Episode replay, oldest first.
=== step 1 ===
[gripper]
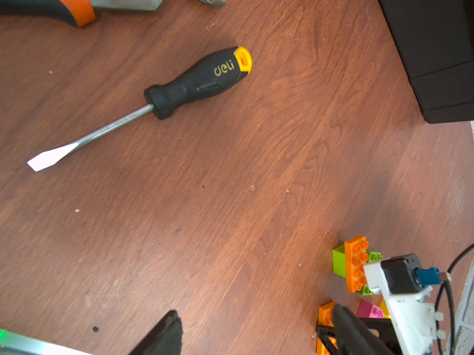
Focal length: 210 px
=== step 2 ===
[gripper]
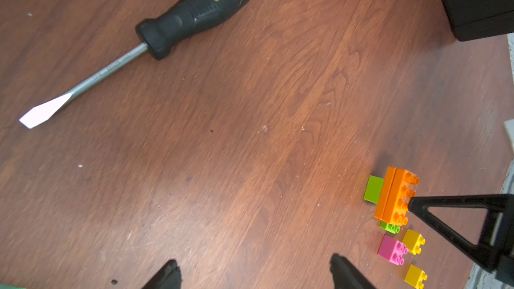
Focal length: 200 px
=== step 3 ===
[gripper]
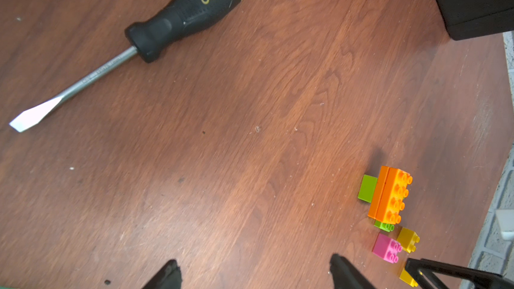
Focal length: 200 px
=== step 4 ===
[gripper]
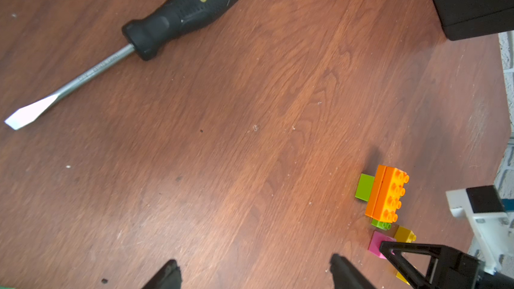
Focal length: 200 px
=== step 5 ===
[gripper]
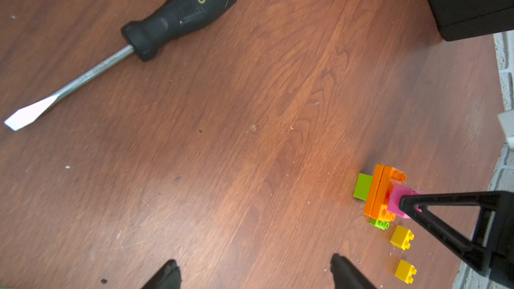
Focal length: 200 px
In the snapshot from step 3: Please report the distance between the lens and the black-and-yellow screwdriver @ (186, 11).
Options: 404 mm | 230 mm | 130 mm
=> 130 mm
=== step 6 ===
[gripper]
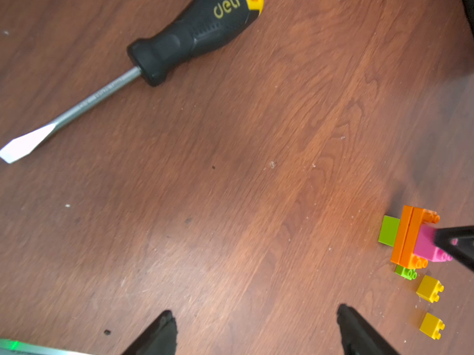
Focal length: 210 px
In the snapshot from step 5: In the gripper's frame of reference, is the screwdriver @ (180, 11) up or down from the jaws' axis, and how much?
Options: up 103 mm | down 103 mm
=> up 103 mm
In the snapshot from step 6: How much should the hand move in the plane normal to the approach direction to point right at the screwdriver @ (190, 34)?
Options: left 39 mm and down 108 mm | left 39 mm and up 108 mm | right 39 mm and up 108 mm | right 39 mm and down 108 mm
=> left 39 mm and up 108 mm
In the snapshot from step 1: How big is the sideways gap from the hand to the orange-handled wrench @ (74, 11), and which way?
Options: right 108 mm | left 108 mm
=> left 108 mm
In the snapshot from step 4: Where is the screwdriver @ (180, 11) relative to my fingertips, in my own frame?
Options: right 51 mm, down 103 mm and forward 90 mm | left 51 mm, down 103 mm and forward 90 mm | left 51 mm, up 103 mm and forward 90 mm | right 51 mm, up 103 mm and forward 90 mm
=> left 51 mm, up 103 mm and forward 90 mm
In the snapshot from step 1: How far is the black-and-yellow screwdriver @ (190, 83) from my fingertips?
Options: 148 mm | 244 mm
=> 148 mm
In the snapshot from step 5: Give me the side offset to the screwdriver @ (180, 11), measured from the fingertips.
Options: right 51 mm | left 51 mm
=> left 51 mm
